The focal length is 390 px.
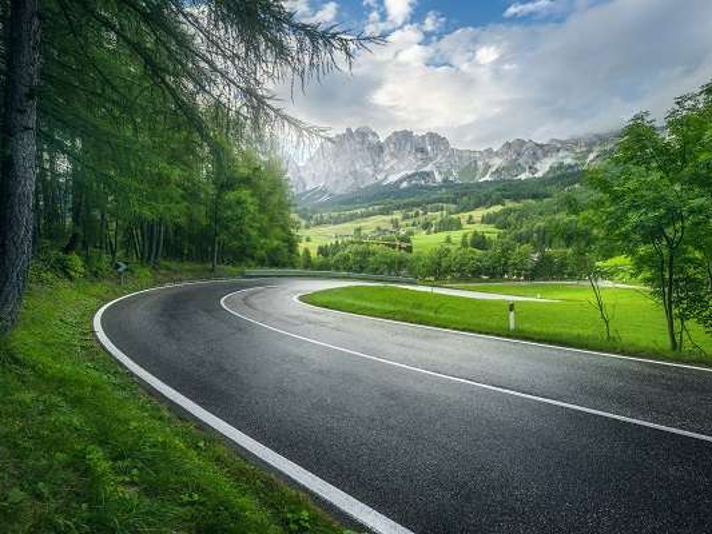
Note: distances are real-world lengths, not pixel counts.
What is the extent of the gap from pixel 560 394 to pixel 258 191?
35.8 meters

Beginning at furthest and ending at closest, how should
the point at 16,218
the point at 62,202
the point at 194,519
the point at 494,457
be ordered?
the point at 62,202, the point at 16,218, the point at 494,457, the point at 194,519

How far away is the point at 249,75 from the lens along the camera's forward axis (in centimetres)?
585

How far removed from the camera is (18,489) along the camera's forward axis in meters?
2.25

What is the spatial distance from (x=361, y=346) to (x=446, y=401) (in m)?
3.32

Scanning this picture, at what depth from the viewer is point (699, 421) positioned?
175 inches

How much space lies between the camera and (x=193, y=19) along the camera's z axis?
5.40 m

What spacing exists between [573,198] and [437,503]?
11.1m

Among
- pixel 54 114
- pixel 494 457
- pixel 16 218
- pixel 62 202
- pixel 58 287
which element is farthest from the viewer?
pixel 62 202

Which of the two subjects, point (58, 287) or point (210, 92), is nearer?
point (210, 92)

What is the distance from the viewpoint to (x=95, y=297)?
49.6 feet

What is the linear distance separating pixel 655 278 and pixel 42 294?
1742 centimetres

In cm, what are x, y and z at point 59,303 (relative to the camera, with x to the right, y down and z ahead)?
(-900, 112, 1161)

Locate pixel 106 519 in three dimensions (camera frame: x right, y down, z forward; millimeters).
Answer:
(-1472, 1489, 2256)

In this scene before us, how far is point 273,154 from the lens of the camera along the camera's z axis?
21.8 feet

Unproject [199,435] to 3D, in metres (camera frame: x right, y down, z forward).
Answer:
(-1.65, 1.78, 4.06)

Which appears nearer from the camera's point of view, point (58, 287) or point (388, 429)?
point (388, 429)

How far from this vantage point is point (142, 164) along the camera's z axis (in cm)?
779

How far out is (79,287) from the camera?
49.4 feet

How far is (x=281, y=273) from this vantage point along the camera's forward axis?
3916 centimetres

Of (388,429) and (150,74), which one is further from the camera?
(150,74)

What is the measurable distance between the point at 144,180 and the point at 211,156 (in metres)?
6.49

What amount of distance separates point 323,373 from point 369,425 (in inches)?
80.5
